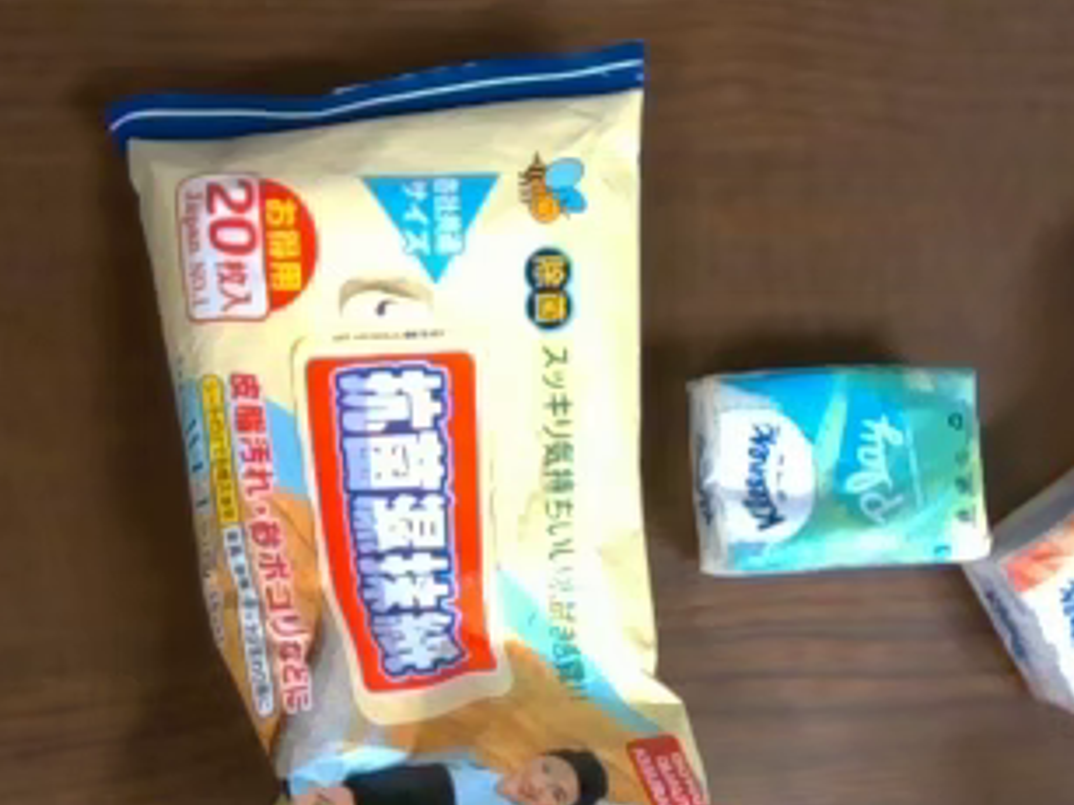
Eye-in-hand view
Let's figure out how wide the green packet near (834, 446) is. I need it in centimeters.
5.2 centimeters
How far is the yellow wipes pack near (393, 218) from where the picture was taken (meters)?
0.280 meters
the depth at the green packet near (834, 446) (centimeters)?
30.0 centimeters
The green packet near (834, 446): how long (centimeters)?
7.6 centimeters
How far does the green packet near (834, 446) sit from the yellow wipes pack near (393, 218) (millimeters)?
129 millimeters
